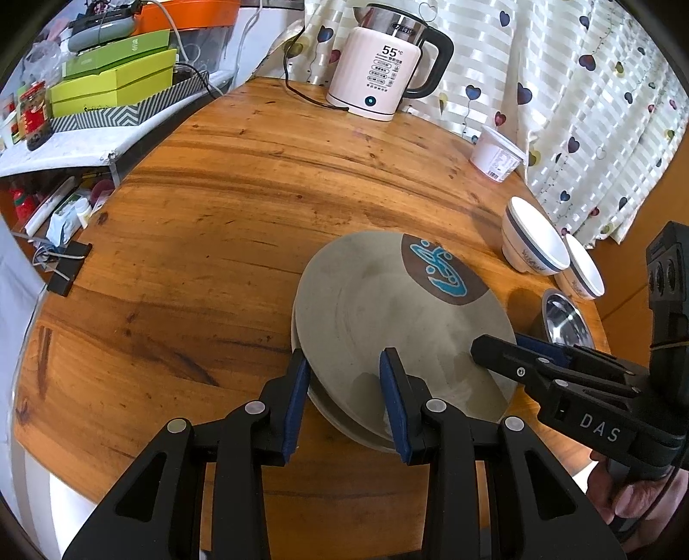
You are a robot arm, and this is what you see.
> If I drew a straight line from the top plate at (387, 318) to point (382, 491), how long would it be?
10.6 cm.
> Estimate the distance between the camera and the top plate at (387, 318).
15.3 cm.
> Which one is closer to the lens, point (193, 264) or point (382, 491), in this image?
Point (382, 491).
> Measured from the camera, is point (540, 139) farther than point (421, 287)? Write 1 for yes and 0 for no.
1
> Which has the larger distance to the camera, point (509, 250) or point (179, 172)?
Point (509, 250).
> how far is point (421, 287) from point (430, 207) in real life
16.2 cm.
